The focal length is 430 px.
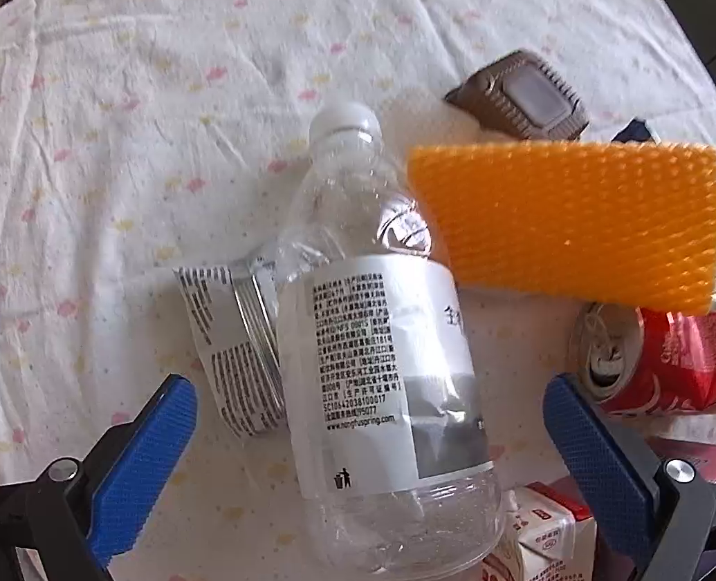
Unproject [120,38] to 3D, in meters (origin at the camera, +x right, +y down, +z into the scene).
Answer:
(-0.144, -0.149, 0.194)

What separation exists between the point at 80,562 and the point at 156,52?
24.6cm

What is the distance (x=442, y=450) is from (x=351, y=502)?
28 mm

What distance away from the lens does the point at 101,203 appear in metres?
0.182

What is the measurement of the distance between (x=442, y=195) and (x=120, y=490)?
147 mm

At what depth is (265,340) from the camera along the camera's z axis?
0.510 ft

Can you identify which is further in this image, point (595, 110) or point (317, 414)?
point (595, 110)

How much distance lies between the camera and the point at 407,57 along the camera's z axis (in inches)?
8.50

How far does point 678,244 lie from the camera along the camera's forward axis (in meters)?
0.132

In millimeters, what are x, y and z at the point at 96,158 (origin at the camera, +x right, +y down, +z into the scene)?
(-138, -67, 185)

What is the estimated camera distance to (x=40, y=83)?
0.595 ft

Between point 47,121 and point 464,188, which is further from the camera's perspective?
point 47,121

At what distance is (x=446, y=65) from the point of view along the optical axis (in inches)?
8.59

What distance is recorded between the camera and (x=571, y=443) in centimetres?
9.2

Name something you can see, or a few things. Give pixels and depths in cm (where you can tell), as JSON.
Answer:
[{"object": "crumpled wrapper", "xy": [230, 340], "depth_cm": 15.8}, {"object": "orange foam net", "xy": [575, 224]}, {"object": "clear plastic bottle", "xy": [382, 362]}, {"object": "brown tray", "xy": [520, 95], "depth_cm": 18.7}, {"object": "crushed red can", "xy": [678, 362], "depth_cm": 14.2}, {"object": "pink box", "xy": [705, 461]}]

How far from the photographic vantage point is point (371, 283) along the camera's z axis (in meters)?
0.121

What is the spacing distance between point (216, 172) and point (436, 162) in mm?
104
